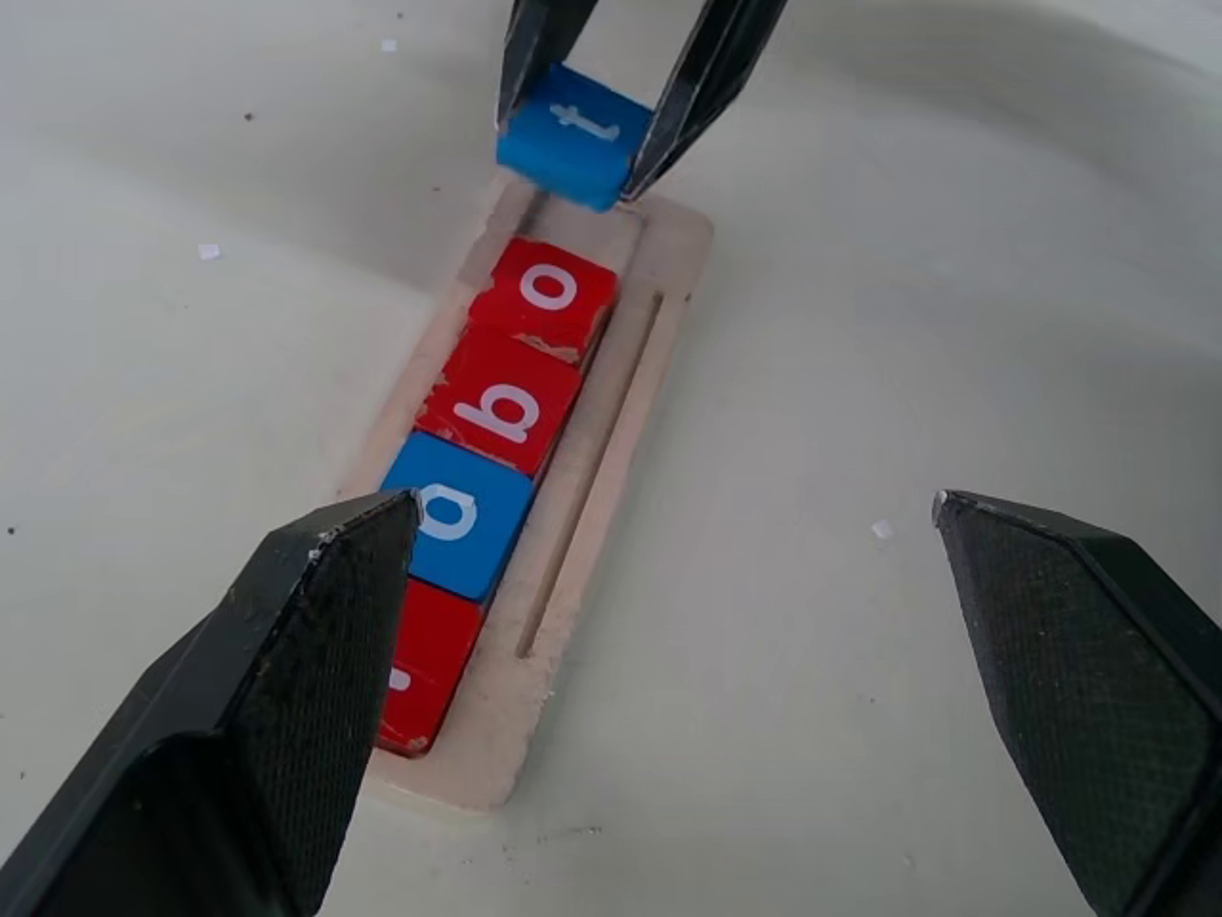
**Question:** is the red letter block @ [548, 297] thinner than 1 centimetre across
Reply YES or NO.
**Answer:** NO

